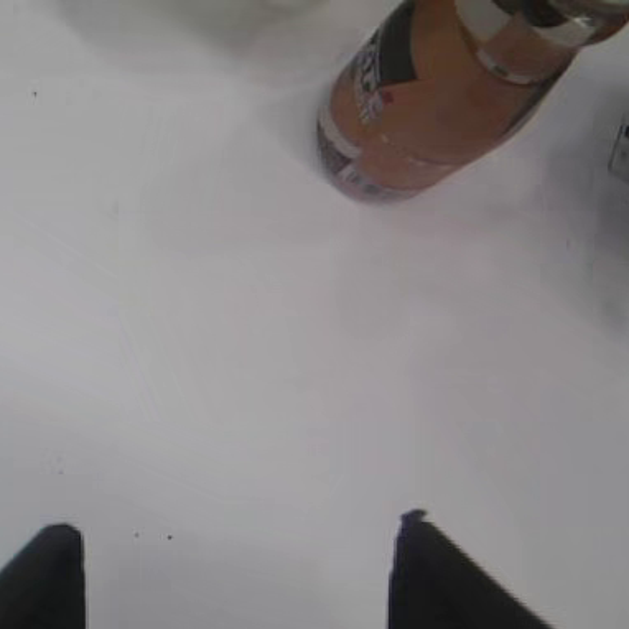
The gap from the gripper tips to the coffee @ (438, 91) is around 18.0 centimetres.
